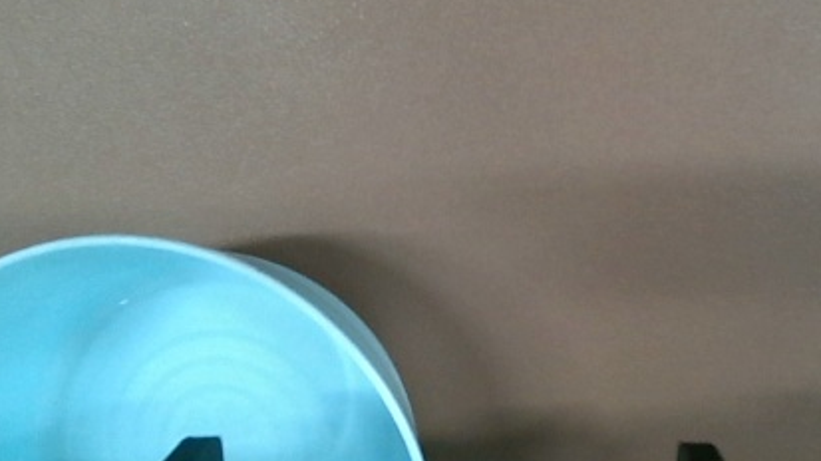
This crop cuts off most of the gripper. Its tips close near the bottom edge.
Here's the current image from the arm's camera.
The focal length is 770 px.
Q1. Find the offset of the blue bowl located at x=46, y=380 from the fingertip point, expressed in the gripper frame. [centimetres] No need to be exact.
A1. 10 centimeters left, 1 centimeter up, 2 centimeters forward

